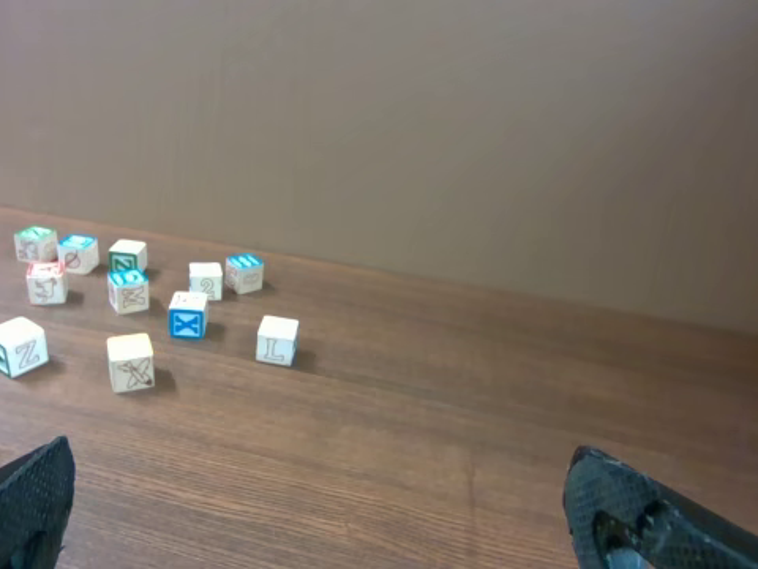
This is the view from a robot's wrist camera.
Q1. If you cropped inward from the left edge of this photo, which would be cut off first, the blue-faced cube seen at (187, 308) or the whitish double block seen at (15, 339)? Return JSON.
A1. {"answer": "the whitish double block"}

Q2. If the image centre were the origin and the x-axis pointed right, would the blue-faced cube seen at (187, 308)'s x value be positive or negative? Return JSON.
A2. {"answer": "negative"}

